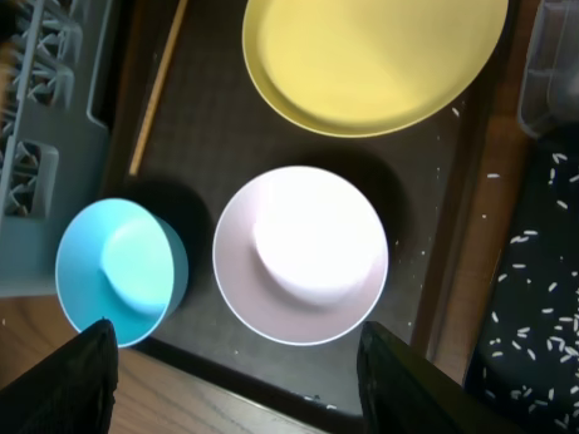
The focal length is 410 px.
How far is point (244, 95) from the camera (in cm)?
35.0
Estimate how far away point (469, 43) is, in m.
0.28
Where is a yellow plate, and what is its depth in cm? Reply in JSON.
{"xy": [368, 52], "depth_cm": 31.0}
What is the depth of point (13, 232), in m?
0.33
